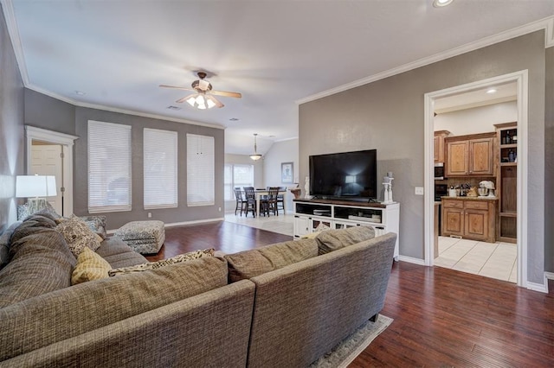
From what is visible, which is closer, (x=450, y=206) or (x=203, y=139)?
(x=450, y=206)

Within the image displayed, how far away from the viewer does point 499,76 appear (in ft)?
9.88

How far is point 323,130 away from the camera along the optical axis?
4934mm

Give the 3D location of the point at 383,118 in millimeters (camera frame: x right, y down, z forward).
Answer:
(1705, -1042, 4070)

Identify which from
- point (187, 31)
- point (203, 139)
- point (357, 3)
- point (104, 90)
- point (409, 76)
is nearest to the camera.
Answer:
point (357, 3)

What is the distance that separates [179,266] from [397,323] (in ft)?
6.35

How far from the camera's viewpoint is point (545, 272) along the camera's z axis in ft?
10.3

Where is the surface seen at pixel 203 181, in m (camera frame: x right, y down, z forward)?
(-2.12, -0.06, 7.38)

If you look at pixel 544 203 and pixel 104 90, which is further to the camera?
pixel 104 90

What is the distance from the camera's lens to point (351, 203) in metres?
3.96

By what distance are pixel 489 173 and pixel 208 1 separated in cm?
574

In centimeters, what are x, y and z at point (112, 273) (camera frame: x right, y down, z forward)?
(-81, 44, 125)

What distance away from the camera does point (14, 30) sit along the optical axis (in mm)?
2842

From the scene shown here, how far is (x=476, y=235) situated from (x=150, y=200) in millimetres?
7223

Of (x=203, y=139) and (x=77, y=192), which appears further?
(x=203, y=139)

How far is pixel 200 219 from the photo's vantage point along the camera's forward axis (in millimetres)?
7305

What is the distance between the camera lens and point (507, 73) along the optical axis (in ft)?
9.72

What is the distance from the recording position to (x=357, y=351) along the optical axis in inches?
71.2

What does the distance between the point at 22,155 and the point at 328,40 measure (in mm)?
4960

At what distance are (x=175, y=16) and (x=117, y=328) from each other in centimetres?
287

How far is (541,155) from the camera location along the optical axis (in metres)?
2.75

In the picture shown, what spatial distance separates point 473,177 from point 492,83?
9.70 ft

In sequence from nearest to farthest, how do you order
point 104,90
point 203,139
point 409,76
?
point 409,76, point 104,90, point 203,139
